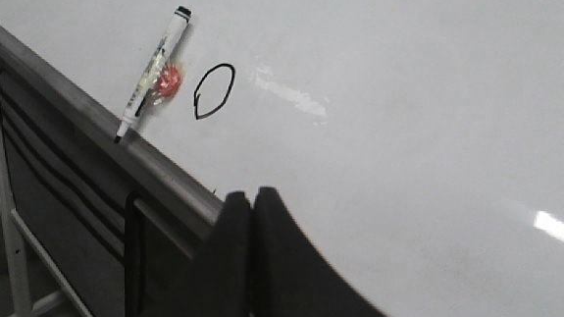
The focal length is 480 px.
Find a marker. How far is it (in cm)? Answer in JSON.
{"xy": [181, 17], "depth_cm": 44.2}
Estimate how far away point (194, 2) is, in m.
0.465
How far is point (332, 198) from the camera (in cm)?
33.7
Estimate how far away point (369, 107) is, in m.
0.340
